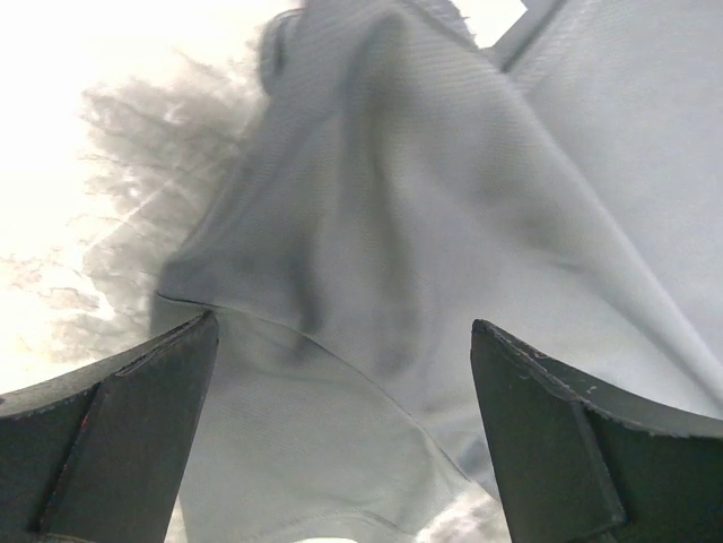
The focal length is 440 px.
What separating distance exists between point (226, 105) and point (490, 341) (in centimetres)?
10.3

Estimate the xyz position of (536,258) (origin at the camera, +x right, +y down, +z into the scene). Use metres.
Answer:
(0.077, -0.007, 0.192)

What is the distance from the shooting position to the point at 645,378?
259 millimetres

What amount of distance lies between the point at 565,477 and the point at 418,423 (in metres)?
0.146

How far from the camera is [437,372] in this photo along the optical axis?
207mm

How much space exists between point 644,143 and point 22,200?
22.6cm

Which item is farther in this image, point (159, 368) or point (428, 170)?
point (428, 170)

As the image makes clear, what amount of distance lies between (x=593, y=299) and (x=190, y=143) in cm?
19.3

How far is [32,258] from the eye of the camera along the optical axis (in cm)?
13.3

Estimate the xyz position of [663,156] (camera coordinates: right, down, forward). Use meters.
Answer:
(0.132, -0.051, 0.190)

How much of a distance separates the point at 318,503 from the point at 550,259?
0.556ft

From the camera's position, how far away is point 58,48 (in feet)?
0.365

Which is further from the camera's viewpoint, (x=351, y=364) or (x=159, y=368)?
(x=351, y=364)

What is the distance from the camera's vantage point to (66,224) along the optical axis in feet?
0.430

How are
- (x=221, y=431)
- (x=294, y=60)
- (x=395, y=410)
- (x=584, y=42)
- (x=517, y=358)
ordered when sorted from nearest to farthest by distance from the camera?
1. (x=517, y=358)
2. (x=294, y=60)
3. (x=584, y=42)
4. (x=221, y=431)
5. (x=395, y=410)

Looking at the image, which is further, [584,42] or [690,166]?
[690,166]

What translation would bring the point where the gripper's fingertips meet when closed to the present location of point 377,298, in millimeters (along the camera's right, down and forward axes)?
(13, -8, 28)

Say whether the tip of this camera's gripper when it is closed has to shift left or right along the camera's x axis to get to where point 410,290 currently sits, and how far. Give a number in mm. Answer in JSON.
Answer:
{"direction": "right", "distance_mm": 27}

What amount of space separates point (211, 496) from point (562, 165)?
211 millimetres

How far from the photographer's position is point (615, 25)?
0.154m

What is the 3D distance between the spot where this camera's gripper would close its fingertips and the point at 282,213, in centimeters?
4.3

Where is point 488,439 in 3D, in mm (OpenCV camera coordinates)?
(37, 48, 128)

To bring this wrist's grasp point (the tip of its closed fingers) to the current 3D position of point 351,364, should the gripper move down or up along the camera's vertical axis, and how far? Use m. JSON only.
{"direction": "down", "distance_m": 0.021}

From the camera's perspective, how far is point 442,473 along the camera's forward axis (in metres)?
0.250

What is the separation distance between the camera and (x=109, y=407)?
0.284ft

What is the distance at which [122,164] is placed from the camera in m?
0.128

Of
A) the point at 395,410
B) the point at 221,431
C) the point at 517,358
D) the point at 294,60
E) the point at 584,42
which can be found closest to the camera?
the point at 517,358
